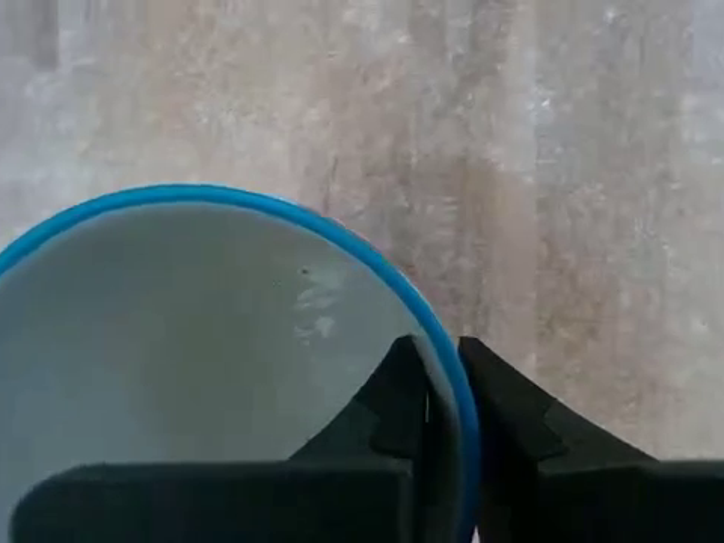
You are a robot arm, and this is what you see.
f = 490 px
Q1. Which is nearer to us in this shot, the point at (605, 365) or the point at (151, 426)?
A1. the point at (151, 426)

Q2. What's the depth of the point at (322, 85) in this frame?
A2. 17cm

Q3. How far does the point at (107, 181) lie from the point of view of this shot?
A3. 19cm

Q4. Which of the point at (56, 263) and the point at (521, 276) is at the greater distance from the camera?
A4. the point at (521, 276)

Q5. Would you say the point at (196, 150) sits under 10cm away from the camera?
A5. no

